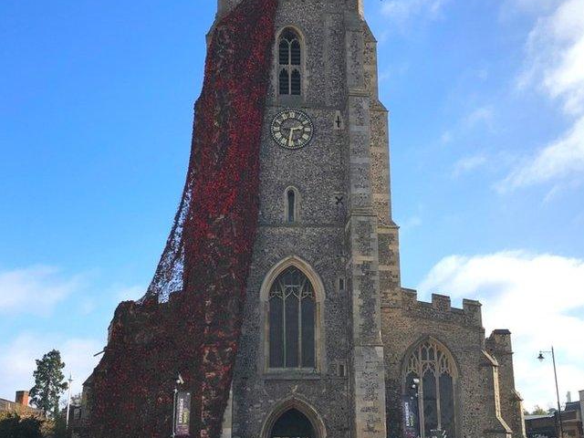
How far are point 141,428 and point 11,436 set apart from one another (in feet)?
47.4

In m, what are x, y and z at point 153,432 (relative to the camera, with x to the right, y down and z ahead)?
(-4.29, 6.62, 22.97)

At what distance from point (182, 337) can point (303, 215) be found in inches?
236

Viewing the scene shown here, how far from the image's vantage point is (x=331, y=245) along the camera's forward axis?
25738mm

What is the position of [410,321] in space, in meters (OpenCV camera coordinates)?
(4.51, 3.91, 27.68)

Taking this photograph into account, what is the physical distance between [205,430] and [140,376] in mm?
3030

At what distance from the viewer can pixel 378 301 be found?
24213mm

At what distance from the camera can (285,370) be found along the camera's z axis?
24.5 metres

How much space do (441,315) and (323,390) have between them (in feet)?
20.6

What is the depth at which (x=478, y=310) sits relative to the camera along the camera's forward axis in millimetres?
28120

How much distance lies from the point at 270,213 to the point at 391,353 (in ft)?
22.8

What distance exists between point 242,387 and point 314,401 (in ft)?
7.95

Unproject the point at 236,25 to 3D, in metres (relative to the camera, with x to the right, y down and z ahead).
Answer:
(-2.08, -7.31, 27.55)

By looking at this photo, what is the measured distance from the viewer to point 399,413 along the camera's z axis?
2586 centimetres

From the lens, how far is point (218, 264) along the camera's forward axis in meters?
24.4

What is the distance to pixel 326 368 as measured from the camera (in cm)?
2447

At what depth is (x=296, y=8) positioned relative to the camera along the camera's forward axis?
2854 centimetres

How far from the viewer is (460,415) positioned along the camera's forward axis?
87.3 ft
